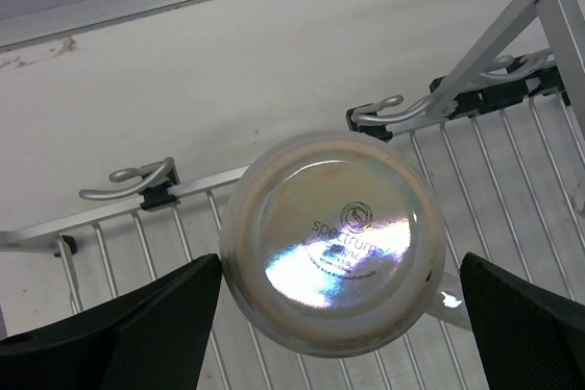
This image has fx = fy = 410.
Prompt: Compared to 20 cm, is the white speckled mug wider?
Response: No.

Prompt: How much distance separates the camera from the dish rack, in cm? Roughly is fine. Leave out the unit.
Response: 34

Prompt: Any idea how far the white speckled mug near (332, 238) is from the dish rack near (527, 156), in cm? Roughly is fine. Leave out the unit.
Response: 25

